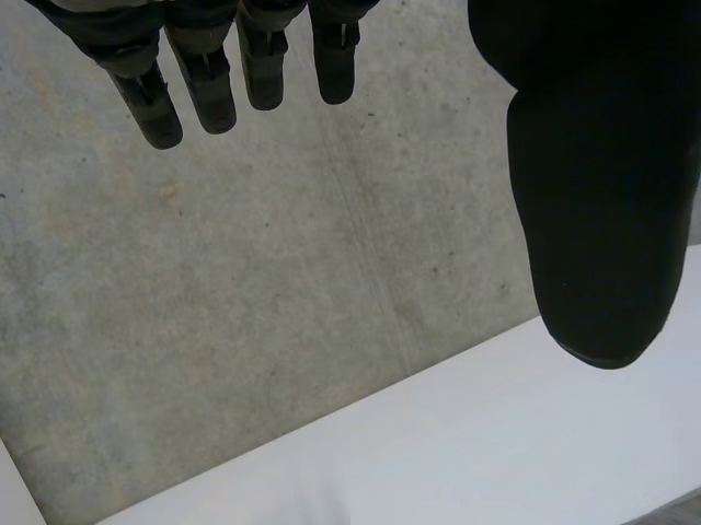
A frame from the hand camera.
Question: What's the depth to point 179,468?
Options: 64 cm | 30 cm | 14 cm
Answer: 64 cm

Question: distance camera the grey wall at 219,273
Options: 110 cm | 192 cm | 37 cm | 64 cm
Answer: 64 cm

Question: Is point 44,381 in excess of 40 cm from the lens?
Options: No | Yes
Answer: Yes

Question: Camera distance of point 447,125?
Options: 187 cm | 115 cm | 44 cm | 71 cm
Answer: 71 cm

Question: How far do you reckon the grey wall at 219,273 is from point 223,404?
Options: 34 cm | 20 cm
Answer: 20 cm

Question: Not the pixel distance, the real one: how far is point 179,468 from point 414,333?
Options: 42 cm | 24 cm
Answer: 42 cm

